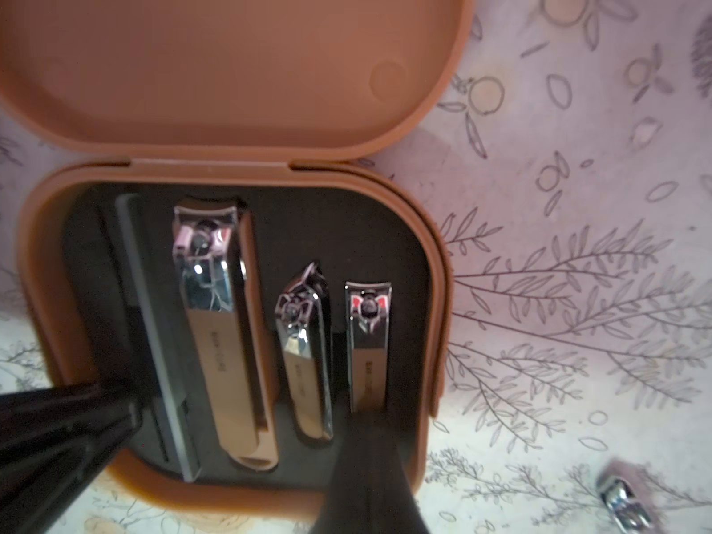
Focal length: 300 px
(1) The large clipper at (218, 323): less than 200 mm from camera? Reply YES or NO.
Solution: YES
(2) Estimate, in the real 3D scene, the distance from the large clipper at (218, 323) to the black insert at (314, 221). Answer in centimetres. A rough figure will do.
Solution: approximately 4 cm
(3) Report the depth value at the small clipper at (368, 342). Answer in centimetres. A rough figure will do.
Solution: approximately 9 cm
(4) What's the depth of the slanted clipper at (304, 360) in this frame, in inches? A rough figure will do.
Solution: approximately 3 in
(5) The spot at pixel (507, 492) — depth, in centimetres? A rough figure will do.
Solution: approximately 12 cm
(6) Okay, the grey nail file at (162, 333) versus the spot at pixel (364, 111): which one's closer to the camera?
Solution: the spot at pixel (364, 111)
